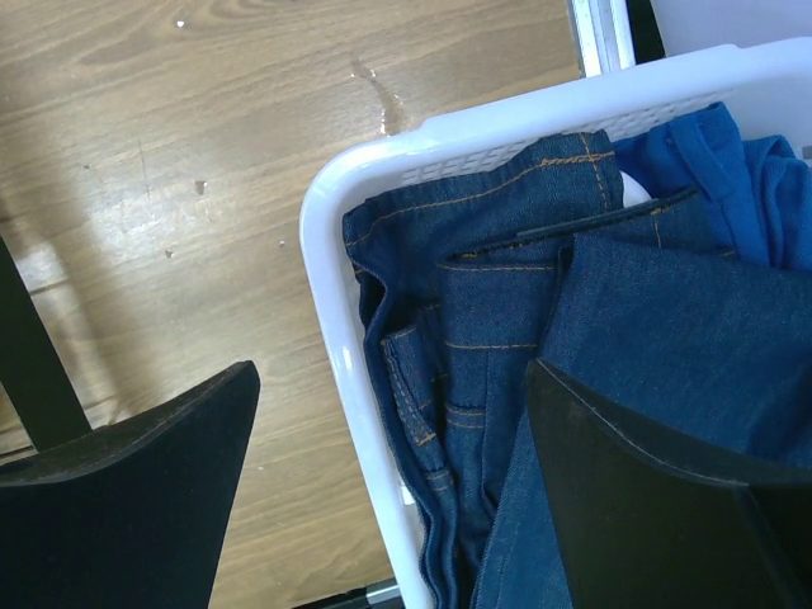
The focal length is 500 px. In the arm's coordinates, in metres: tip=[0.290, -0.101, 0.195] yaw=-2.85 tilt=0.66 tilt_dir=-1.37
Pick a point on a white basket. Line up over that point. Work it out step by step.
White basket: at (763, 83)
Where the gripper would land: (384, 310)
Error right in the image ≈ 0.172 m
Error up in the image ≈ 0.100 m
Image right, in the arm's axes = (cos(yaw), sin(yaw)) = (cos(-2.85), sin(-2.85)) = (-0.958, -0.287)
Image up, in the arm's axes = (-sin(yaw), cos(yaw)) = (0.287, -0.958)
Move = error right × image right + error up × image up = 0.172 × (-0.958, -0.287) + 0.100 × (0.287, -0.958) = (-0.136, -0.145) m
New position = tip + move = (0.290, -0.101) + (-0.136, -0.145) = (0.154, -0.246) m
Distance to move = √((-0.136)² + (-0.145)²) = 0.199 m
Lined up to begin with (within 0.02 m)? 0.199 ≥ 0.02, so no
